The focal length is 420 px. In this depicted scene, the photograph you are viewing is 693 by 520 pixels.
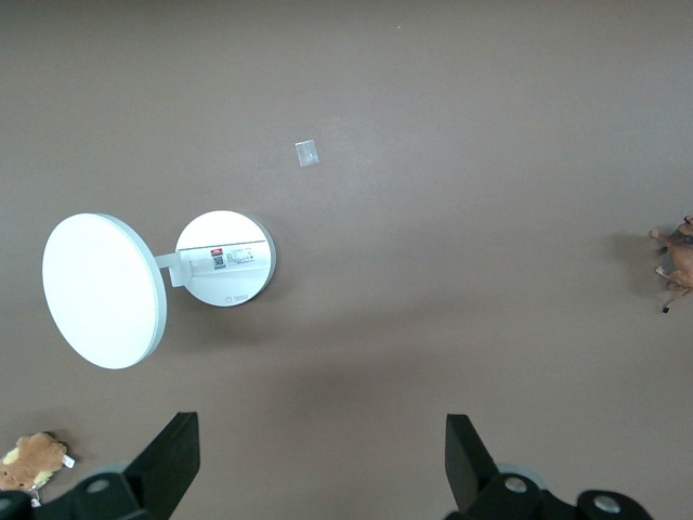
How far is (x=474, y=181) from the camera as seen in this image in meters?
0.540

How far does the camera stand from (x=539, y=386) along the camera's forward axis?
1.849 feet

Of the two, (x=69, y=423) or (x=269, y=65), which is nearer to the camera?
(x=269, y=65)

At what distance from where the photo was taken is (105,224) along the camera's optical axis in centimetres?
29.0

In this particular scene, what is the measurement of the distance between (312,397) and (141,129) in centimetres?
41.1

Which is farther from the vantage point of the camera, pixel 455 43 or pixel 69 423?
pixel 69 423

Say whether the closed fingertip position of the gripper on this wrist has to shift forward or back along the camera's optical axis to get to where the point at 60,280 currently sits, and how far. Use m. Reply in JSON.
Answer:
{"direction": "forward", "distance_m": 0.152}

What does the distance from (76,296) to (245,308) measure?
248 millimetres

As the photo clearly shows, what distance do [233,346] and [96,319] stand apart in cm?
25.4

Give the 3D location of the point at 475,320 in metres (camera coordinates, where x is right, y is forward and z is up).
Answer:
(0.167, 0.555, -0.073)

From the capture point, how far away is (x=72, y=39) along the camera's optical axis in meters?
0.520

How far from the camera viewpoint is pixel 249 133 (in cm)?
53.2

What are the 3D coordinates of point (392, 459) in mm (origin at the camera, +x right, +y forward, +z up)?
(58, 569, -266)

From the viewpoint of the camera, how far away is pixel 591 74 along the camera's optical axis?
1.742ft

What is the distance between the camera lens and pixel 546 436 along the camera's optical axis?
56.9 centimetres

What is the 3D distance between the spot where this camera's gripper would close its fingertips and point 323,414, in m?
0.423

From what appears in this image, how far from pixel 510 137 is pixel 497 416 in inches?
14.60

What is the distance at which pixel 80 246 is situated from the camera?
0.301m

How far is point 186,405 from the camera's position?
1.837ft

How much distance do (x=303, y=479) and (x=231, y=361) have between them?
191 mm

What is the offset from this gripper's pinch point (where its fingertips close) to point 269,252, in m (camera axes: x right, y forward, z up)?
(-0.089, 0.351, 0.077)

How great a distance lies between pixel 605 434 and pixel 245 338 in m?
0.508

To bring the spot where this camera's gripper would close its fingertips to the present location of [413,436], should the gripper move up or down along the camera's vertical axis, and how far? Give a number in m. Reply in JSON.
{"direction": "down", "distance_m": 0.170}

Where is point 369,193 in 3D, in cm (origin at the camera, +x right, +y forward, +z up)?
(2.6, 54.0, 9.2)
